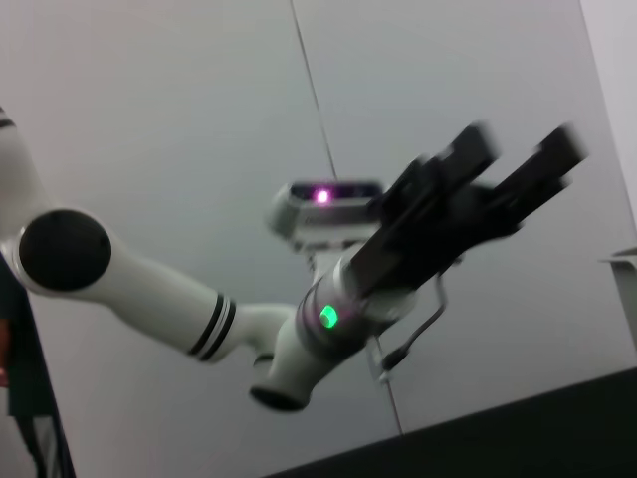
[INFO] 3D dist the point at [596, 310] to the point at [309, 82]: 18 inches.
[INFO] front-most of the point at [48, 259], the point at [52, 118]: The point at [48, 259].
[INFO] the point at [518, 149] z-depth: 31 inches.
